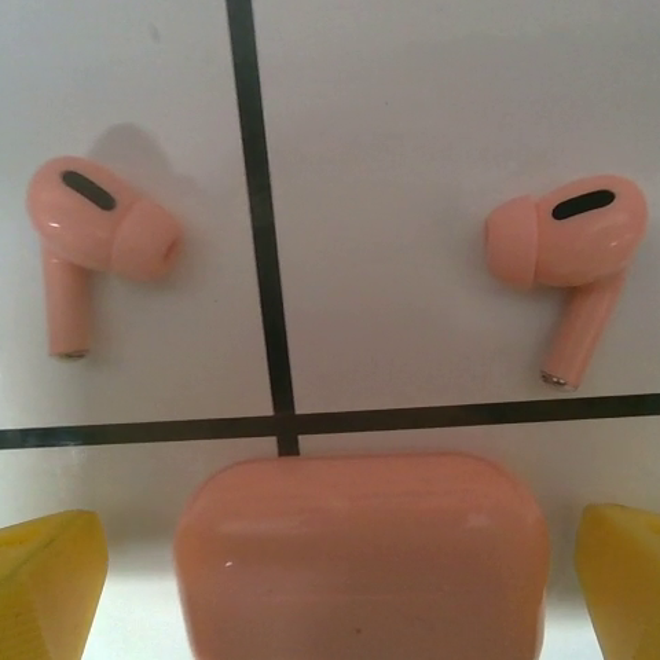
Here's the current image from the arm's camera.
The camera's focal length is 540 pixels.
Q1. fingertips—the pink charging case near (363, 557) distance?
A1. 0.015 m

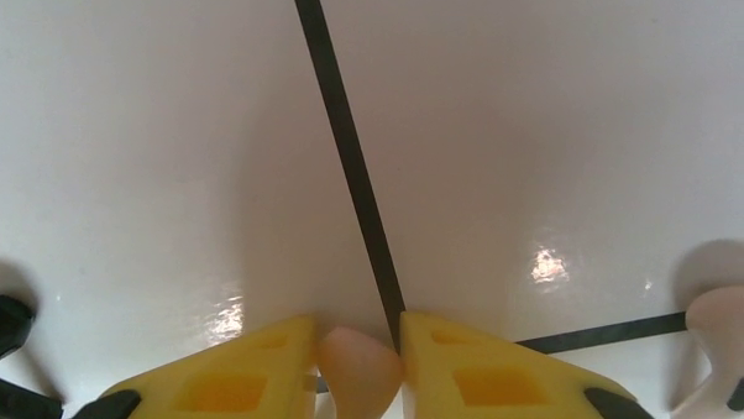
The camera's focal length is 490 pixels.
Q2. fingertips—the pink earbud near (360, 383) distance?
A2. 0.008 m

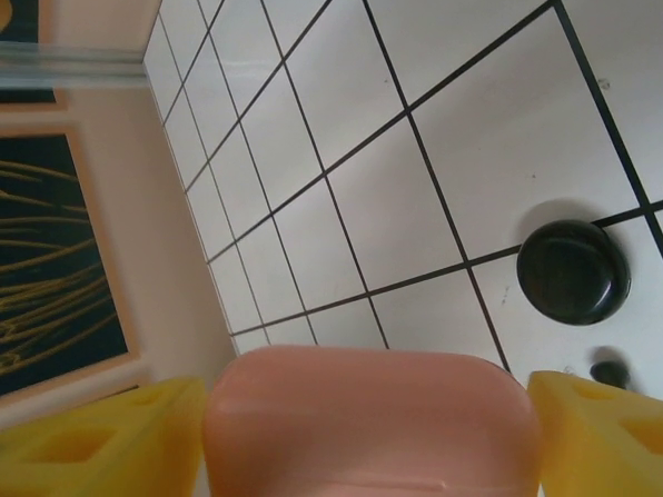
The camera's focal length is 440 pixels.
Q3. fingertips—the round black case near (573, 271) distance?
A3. 0.140 m

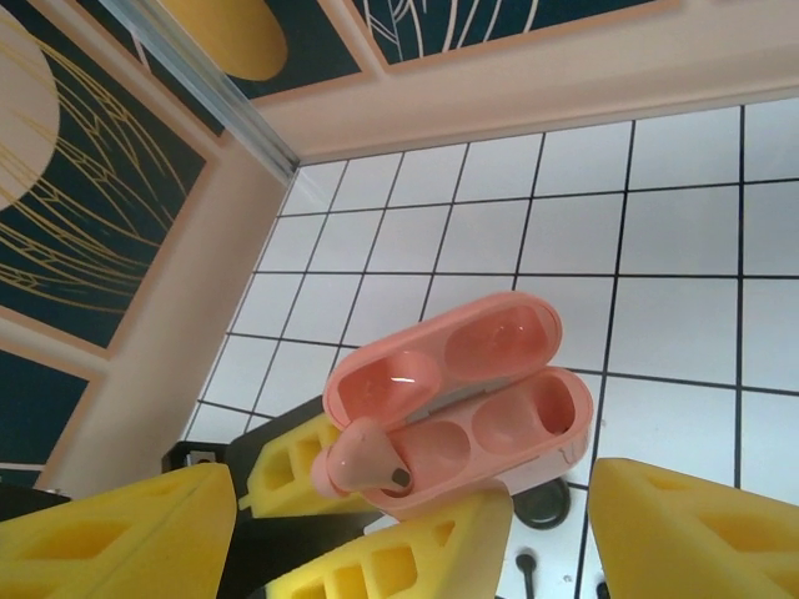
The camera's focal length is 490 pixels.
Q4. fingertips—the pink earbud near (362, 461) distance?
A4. 0.018 m

